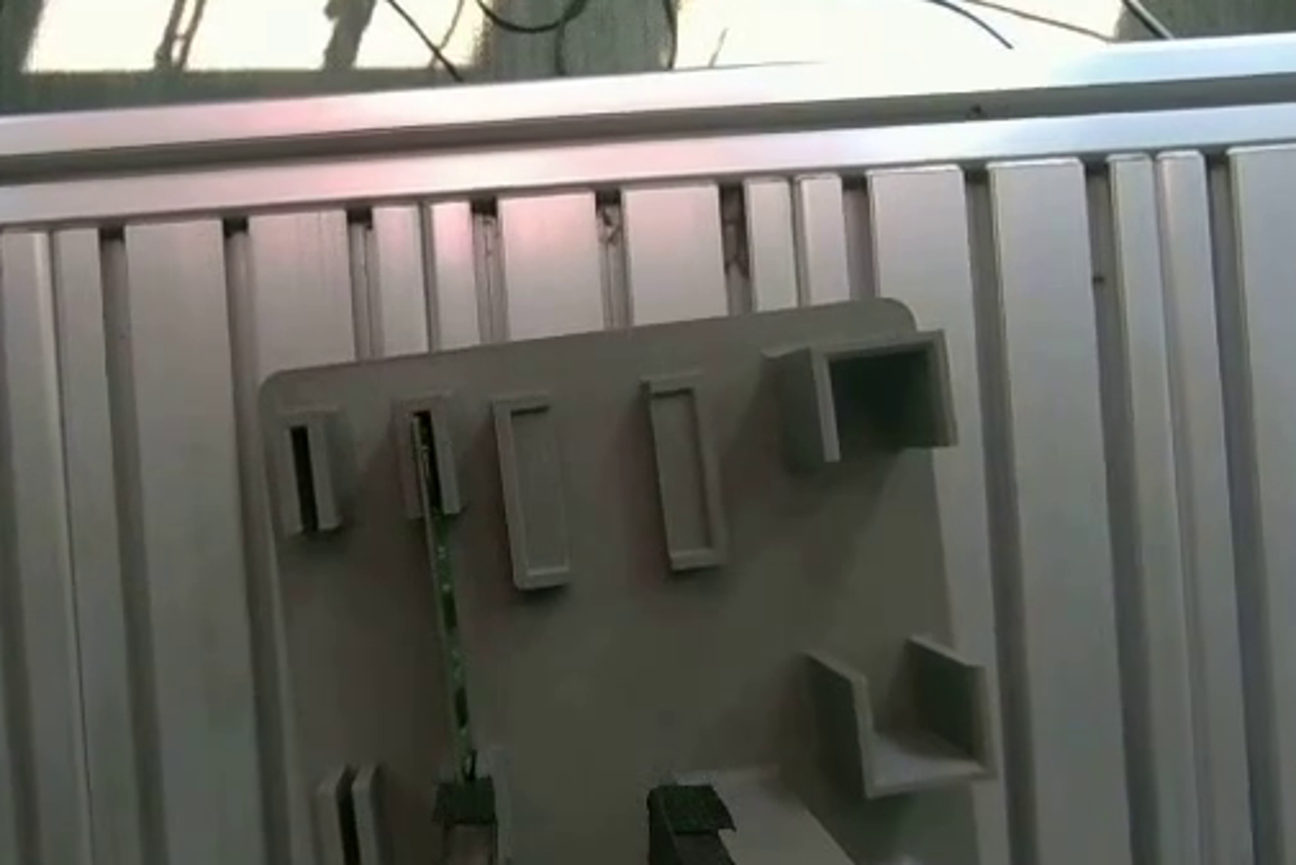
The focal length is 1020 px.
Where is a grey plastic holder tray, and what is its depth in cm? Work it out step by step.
Pixel: (694, 504)
Edges: (298, 719), (947, 637)
Size in the image = sqrt((947 - 298)^2 + (719 - 637)^2) = 654 px
Physical size: about 20.3 cm
Depth = focal length * physical size / size in the image = 1020 * 20.3 / 654 = 31.7 cm
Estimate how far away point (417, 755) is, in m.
0.313
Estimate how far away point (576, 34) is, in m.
1.163
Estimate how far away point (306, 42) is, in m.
1.159
